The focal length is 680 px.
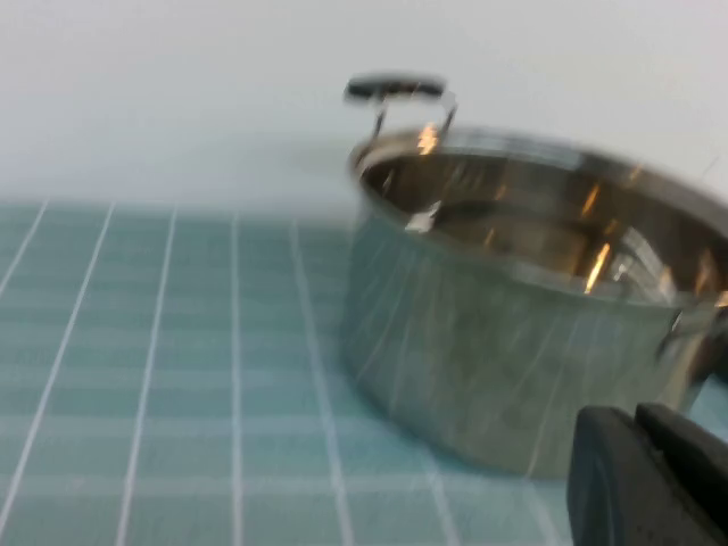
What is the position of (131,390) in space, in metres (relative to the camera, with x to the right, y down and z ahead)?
(-0.128, 0.061, 0.388)

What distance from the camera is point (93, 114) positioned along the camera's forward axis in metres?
0.555

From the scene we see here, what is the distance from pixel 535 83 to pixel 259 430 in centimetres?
38.0

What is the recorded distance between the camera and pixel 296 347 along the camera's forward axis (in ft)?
1.467

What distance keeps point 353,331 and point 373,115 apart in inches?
9.65

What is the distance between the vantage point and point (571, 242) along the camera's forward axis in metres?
0.504

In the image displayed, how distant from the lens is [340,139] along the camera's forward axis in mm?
593

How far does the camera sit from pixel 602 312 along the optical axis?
0.300m

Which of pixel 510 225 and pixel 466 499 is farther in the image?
pixel 510 225

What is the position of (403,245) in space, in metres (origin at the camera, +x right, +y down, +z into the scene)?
(0.021, -0.018, 0.332)

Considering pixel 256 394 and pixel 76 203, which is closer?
pixel 256 394

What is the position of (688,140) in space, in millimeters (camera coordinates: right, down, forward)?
(296, -128, 623)

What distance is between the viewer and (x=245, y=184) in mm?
606

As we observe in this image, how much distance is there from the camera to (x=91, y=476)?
13.03 inches

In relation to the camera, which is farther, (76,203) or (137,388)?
(76,203)

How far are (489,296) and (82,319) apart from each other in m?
0.270

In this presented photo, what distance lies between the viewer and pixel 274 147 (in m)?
0.590

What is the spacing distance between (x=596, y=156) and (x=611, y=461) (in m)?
0.427

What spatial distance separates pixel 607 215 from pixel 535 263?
0.206ft

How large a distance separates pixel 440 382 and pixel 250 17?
332 millimetres

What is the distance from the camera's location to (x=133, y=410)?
1.230ft
